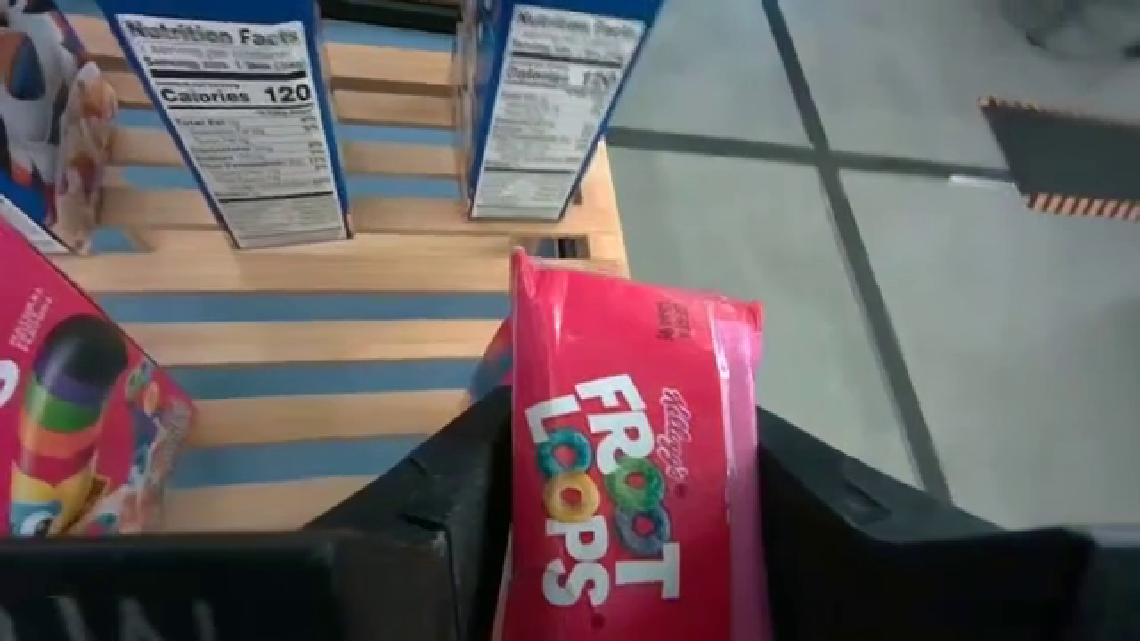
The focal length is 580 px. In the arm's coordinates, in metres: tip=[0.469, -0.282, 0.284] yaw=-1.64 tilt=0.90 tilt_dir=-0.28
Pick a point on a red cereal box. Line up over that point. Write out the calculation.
Red cereal box: at (633, 481)
Where the gripper would land: (622, 416)
Offset right in the image ~ -0.009 m
Offset up in the image ~ -0.020 m
Image right, in the arm's axes = (cos(yaw), sin(yaw)) = (cos(-1.64), sin(-1.64)) = (-0.069, -0.998)
Image up, in the arm's axes = (-sin(yaw), cos(yaw)) = (0.998, -0.069)
Move = offset right * image right + offset up * image up = -0.009 * (-0.069, -0.998) + (-0.020) * (0.998, -0.069) = (-0.019, 0.010) m
Target = tip + move = (0.469, -0.282) + (-0.019, 0.010) = (0.450, -0.272) m
Length of the move = sqrt((-0.019)**2 + 0.010**2) = 0.021 m
Lined up before moving (within 0.02 m)? 0.021 >= 0.02, so no
